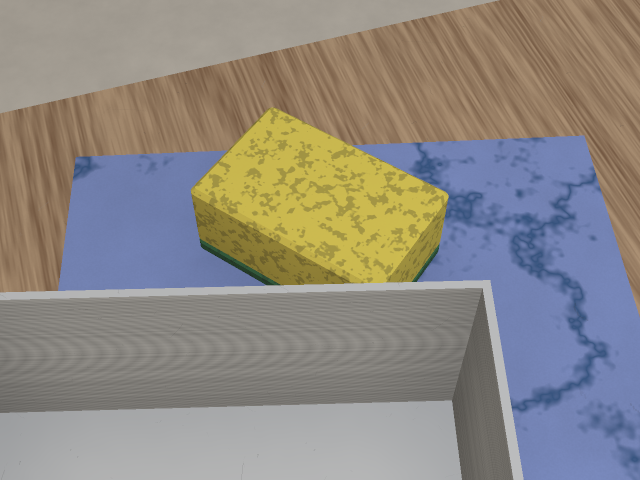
farthest of pixel 500,382 and pixel 439,410	pixel 439,410
measured depth of the sponge located at 315,209 (m)	0.360
pixel 75,396 camera range (m)	0.340
measured depth of pixel 402,246 (m)	0.350
camera range to pixel 449,236 (m)	0.403
3D distance between pixel 402,246 and the sponge located at 315,209 (m)	0.038
lens-to-pixel 274,423 distance (m)	0.347
pixel 454,372 distance from lens (m)	0.334
